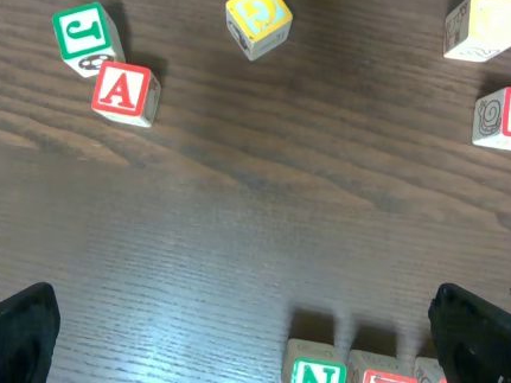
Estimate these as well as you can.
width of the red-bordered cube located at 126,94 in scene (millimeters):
36
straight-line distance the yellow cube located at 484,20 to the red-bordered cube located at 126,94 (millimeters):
216
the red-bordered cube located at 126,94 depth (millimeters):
223
